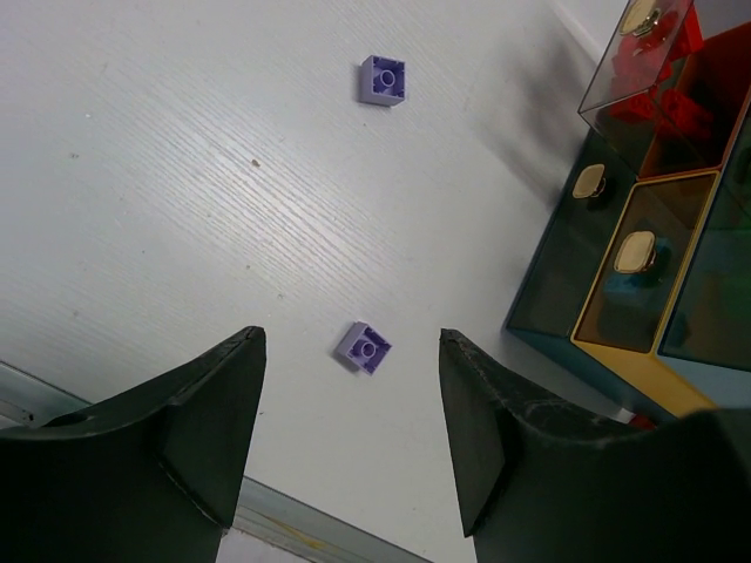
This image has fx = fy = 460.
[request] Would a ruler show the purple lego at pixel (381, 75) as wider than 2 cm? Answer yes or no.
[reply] Yes
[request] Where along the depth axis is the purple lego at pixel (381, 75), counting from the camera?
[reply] 38.0 cm
